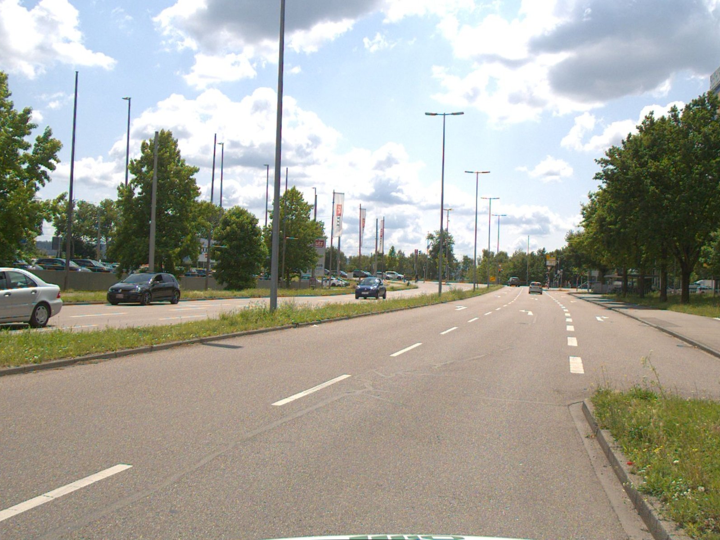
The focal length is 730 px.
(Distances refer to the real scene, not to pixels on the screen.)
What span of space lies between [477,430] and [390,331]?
11.9m

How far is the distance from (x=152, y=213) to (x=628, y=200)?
34.8 meters

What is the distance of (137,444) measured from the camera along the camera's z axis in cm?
620

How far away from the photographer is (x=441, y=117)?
49.2m

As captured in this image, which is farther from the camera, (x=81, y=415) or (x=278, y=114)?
(x=278, y=114)

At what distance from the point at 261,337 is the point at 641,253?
5712 cm

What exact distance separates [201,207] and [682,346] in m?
36.8

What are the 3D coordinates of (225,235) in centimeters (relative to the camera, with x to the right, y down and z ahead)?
(-1134, -280, 6143)

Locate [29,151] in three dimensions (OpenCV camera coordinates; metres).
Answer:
(-15.49, -5.30, 34.15)

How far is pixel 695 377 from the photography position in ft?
42.8

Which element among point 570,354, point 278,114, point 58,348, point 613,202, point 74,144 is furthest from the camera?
point 613,202

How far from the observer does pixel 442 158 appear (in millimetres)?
49051

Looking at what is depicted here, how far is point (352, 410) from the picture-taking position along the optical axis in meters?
8.43

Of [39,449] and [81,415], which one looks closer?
[39,449]

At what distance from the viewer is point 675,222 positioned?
184 ft

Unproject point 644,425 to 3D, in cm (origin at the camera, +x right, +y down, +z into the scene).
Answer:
(262, 137, 668)

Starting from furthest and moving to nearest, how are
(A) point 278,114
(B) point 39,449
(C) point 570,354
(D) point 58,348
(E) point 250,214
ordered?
(E) point 250,214 > (A) point 278,114 > (C) point 570,354 > (D) point 58,348 > (B) point 39,449

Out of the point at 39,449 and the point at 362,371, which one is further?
the point at 362,371

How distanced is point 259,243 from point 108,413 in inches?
2177

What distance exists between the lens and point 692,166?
53.8m

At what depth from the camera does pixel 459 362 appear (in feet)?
44.3

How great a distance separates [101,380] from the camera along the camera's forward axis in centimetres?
946

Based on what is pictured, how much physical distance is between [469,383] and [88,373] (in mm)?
5513
